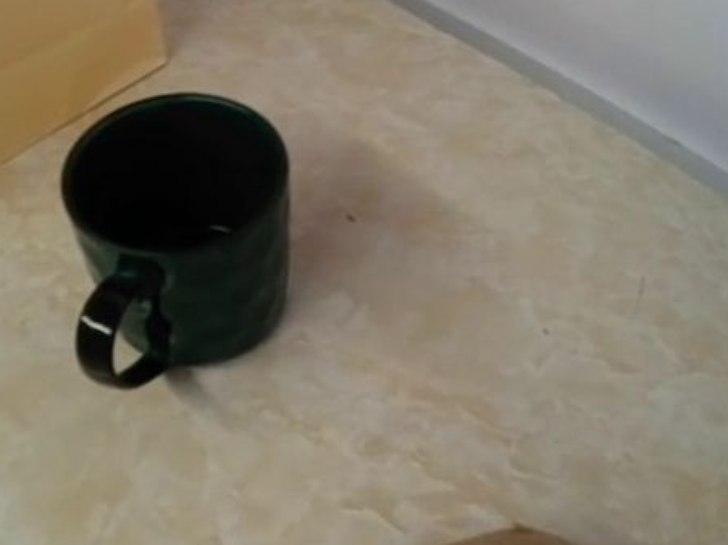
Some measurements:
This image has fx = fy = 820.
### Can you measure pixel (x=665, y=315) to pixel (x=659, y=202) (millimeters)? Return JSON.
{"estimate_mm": 75}

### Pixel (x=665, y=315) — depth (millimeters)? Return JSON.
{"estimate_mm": 384}

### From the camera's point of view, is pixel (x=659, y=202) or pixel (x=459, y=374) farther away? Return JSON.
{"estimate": "pixel (x=659, y=202)"}

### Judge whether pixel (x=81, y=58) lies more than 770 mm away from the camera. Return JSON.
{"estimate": false}

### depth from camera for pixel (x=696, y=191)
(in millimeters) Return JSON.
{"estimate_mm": 437}

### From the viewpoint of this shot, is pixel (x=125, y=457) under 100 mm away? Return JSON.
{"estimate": false}

